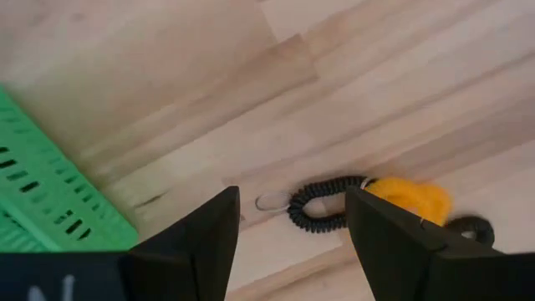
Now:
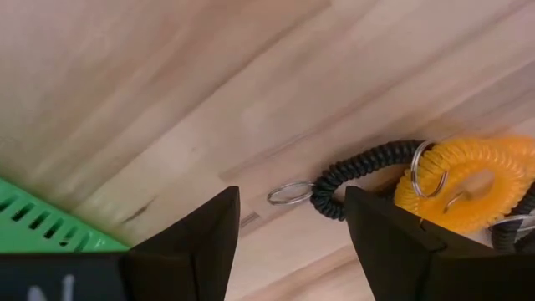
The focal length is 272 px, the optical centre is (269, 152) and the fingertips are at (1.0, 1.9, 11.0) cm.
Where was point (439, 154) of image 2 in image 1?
[379, 186]
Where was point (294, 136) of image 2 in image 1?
[283, 159]
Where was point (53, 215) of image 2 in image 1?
[89, 187]
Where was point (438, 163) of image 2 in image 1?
[378, 193]
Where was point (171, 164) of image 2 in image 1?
[188, 165]
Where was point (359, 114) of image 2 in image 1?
[332, 149]
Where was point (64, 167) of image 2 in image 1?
[105, 155]
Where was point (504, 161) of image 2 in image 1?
[424, 200]
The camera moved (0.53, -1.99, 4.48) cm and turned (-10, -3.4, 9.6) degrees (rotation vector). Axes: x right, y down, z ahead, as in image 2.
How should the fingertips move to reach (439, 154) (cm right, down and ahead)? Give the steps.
In image 1: (379, 186)
Lens distortion: small
Corrected for the turn = (379, 186) rotated by (10, 3.4, -9.6) degrees = (398, 118)
Disparity in x = 398 − 439 = -41 px
Pixels from centre = 398 − 269 = 129 px
Depth = (focal length × move right − pixels from centre × move ahead) ÷ disparity = (272 × 0.53 − 129 × 4.48) ÷ (-41) = (144.16 − 577.92) ÷ (-41) = -433.76 ÷ (-41) = 10.6 cm
Right of the camera = (x − centre x) × depth ÷ focal length = (439 − 269) × 10.6 ÷ 272 = 6.6 cm
Down from the camera = (y − centre y) × depth ÷ focal length = (154 − 152) × 10.6 ÷ 272 = 0.1 cm
Offset = (right, down, depth) − fingertips = (6.6, 0.1, 10.6) − (1.0, 1.9, 11.0) = (5.6, -1.8, -0.4) cm
Is that point where the fingertips would close? no
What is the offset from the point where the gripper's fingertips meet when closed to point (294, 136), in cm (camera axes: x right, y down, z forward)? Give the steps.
In image 1: (283, 159)
Lens distortion: small
Corrected for the turn = (283, 159) rotated by (10, 3.4, -9.6) degrees = (296, 107)
Disparity in y = 107 − 136 = -29 px
Pixels from centre = 107 − 152 = -45 px
Depth = (focal length × move down − pixels from centre × move ahead) ÷ disparity = (272 × (-1.99) − (-45) × 4.48) ÷ (-29) = (-541.28 − (-201.6)) ÷ (-29) = -339.68 ÷ (-29) = 11.7 cm
Right of the camera = (x − centre x) × depth ÷ focal length = (294 − 269) × 11.7 ÷ 272 = 1.1 cm
Down from the camera = (y − centre y) × depth ÷ focal length = (136 − 152) × 11.7 ÷ 272 = -0.7 cm
Offset = (right, down, depth) − fingertips = (1.1, -0.7, 11.7) − (1.0, 1.9, 11.0) = (0.1, -2.6, 0.7) cm
Is that point where the fingertips would close? no
